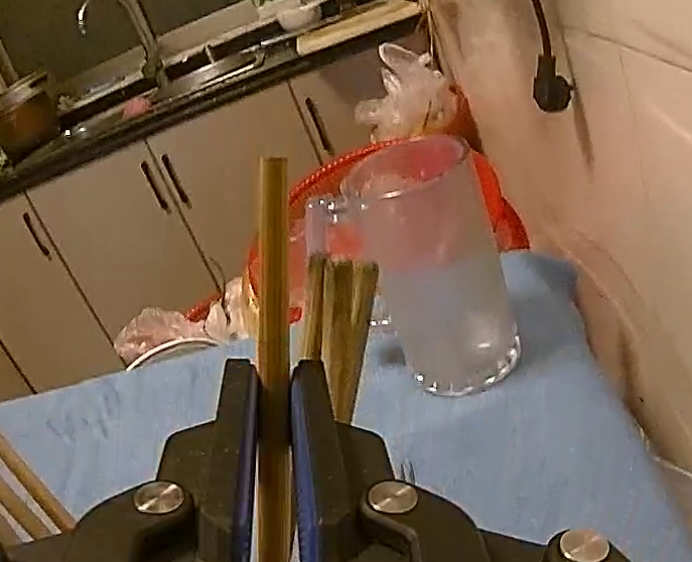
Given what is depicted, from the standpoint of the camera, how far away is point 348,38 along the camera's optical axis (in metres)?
1.245

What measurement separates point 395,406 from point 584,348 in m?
0.130

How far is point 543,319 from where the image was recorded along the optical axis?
421 millimetres

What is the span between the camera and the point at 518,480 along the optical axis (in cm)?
31.8

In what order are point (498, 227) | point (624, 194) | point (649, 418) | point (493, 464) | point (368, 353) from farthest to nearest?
point (498, 227), point (649, 418), point (624, 194), point (368, 353), point (493, 464)

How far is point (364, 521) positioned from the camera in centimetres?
8.2

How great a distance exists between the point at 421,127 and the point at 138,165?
682 mm

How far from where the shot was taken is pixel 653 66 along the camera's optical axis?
36.1 cm

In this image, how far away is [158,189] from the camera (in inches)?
56.01

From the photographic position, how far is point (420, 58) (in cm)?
109.1

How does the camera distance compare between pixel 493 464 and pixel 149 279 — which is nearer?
pixel 493 464

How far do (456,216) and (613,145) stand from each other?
9.65 inches

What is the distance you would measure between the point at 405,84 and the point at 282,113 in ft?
1.212

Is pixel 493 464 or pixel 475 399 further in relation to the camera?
pixel 475 399

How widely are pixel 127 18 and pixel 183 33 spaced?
0.204 m

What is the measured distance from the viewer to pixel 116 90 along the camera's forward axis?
1782 millimetres

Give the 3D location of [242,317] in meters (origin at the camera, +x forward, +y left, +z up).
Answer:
(0.857, 0.143, -0.052)

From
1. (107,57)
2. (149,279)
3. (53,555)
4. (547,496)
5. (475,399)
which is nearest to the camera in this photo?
(53,555)

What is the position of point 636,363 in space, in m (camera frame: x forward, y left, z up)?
(0.609, -0.311, -0.093)

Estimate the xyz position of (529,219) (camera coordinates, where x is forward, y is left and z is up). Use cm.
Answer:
(96.7, -29.7, 9.4)

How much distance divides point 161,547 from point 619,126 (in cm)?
48.6

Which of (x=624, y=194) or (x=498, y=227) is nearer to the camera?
(x=624, y=194)

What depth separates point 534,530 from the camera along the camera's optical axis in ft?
0.941
